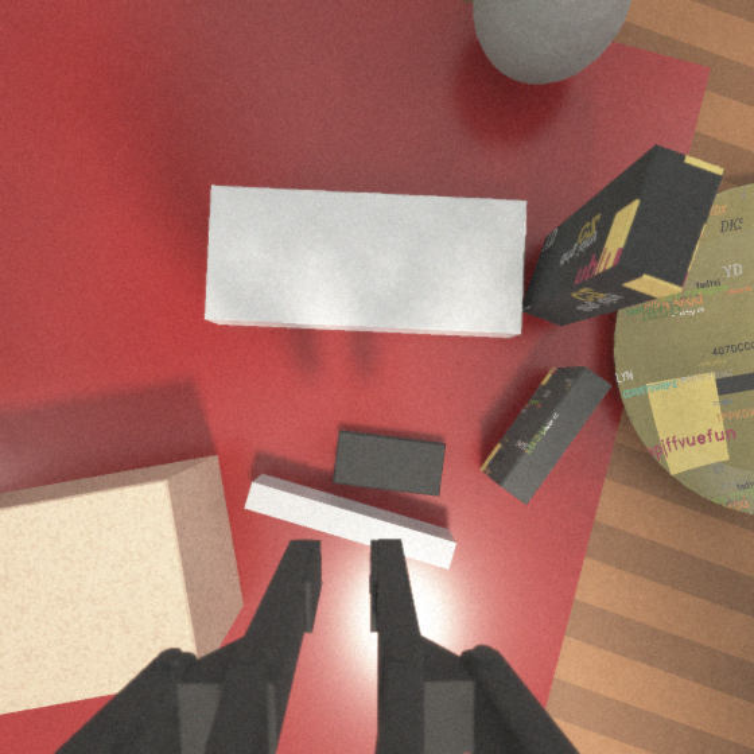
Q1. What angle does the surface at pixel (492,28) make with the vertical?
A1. Roughly 9°.

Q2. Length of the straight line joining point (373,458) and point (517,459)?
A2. Roughly 69mm.

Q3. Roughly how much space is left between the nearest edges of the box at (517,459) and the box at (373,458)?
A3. Roughly 19mm.

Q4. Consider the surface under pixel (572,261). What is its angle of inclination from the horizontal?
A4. Roughly 90°.

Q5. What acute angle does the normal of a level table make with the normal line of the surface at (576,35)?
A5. Roughly 63°.

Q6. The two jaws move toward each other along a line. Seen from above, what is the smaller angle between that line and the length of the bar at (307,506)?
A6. Roughly 17°.

